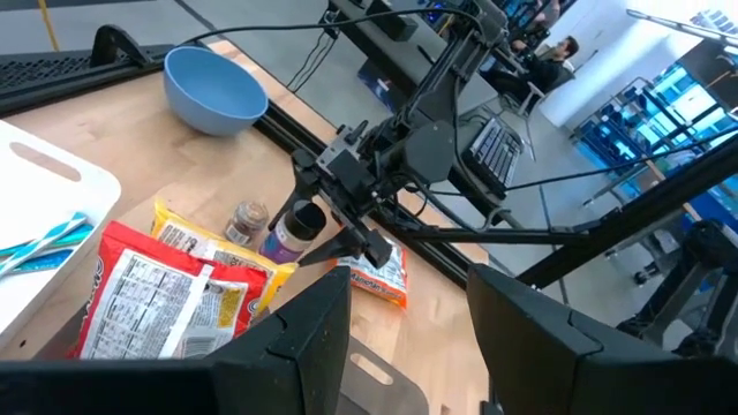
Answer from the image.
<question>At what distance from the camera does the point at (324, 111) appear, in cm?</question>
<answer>260.3 centimetres.</answer>
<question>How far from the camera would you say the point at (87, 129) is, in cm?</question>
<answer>45.4 centimetres.</answer>
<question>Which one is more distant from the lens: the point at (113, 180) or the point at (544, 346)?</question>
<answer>The point at (113, 180).</answer>
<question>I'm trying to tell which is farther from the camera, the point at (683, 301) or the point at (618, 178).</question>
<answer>The point at (618, 178).</answer>
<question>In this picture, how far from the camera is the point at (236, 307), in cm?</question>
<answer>30.8 centimetres.</answer>
